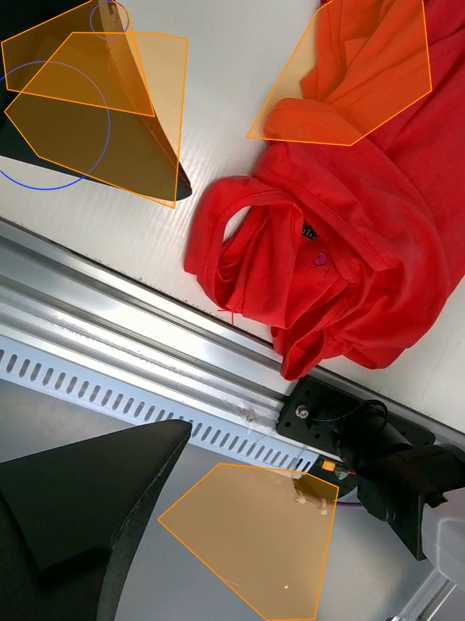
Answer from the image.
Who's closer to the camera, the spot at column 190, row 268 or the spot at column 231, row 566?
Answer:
The spot at column 190, row 268
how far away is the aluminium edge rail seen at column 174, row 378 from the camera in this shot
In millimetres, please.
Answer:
Roughly 364 millimetres
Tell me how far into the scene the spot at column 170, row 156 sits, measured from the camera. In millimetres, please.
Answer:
Roughly 118 millimetres
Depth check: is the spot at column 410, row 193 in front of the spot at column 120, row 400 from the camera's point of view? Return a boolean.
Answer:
True
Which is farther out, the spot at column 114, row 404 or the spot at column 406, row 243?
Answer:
The spot at column 114, row 404
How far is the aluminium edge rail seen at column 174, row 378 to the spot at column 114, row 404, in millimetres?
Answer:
Roughly 61 millimetres
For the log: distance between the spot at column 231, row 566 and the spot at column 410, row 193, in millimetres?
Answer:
Roughly 459 millimetres
